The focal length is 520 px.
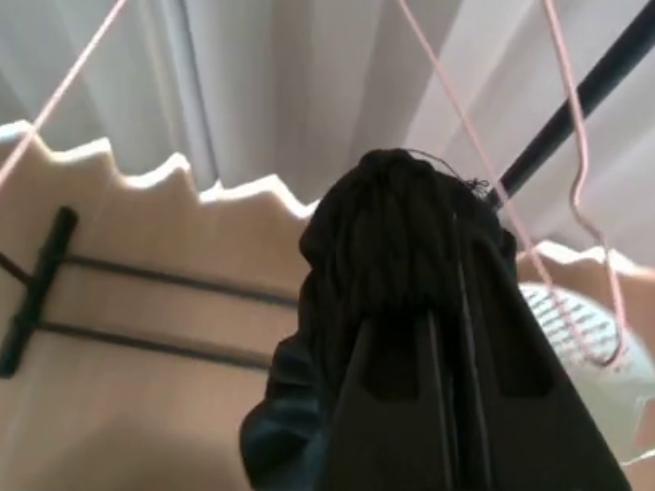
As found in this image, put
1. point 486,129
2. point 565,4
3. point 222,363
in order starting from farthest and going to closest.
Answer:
point 222,363
point 486,129
point 565,4

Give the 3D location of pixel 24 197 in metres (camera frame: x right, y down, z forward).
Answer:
(-0.740, -0.118, 1.388)

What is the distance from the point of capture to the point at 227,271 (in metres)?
1.367

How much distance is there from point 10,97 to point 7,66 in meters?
0.122

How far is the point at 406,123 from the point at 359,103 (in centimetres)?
9.9

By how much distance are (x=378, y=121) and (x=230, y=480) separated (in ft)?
2.793

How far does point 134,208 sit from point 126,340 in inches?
13.46

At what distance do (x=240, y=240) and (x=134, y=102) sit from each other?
0.421m

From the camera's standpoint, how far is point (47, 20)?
96.9 centimetres

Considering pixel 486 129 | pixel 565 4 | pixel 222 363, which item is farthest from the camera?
pixel 222 363

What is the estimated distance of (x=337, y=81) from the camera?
97.7 centimetres

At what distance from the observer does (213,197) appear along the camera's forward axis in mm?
1417

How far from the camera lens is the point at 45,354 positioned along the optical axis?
1.254 metres

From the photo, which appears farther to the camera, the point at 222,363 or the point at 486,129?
the point at 222,363

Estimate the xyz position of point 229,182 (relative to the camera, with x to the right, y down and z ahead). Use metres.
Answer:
(-0.239, -0.156, 1.350)

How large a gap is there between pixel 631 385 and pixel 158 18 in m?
1.159

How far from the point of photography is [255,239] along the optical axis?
4.616 feet

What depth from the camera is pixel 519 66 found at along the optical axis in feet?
2.794

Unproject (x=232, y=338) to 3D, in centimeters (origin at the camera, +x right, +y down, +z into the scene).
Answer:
(-22.6, 22.9, 130.4)

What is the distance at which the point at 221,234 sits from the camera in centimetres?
140.3

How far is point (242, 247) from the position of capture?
4.577 ft

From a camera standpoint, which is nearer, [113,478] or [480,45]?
[480,45]
